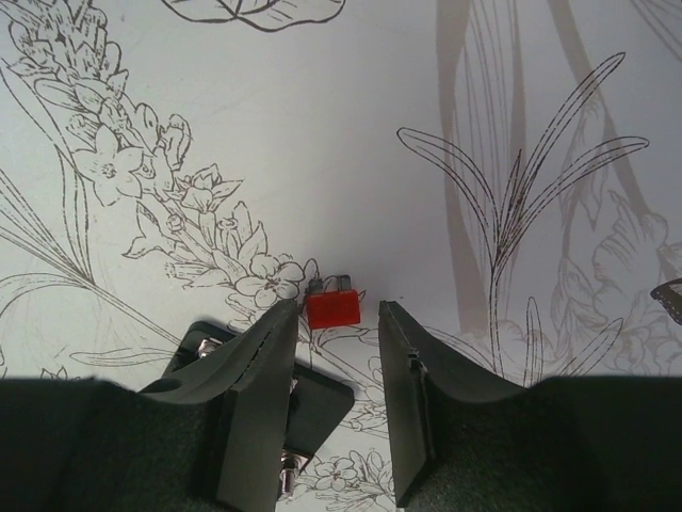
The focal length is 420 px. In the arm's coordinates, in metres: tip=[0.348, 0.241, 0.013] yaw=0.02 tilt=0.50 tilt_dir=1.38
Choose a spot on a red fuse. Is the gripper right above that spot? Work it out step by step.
Red fuse: at (330, 308)
Spot straight below the gripper: (328, 309)
Gap right in the picture ≈ 0.001 m
Gap up in the picture ≈ 0.000 m
Picture right, in the arm's axes = (cos(yaw), sin(yaw)) = (cos(0.02), sin(0.02)) = (1.000, 0.020)
Picture up, in the arm's axes = (-sin(yaw), cos(yaw)) = (-0.020, 1.000)
Move = gap right × picture right + gap up × picture up = 0.001 × (1.000, 0.020) + 0.000 × (-0.020, 1.000) = (0.001, 0.000) m
Target = tip + move = (0.348, 0.241) + (0.001, 0.000) = (0.349, 0.241) m
Length of the move = √(0.001² + 0.000²) = 0.001 m
Lined up (within 0.02 m)? 0.001 < 0.02, so yes
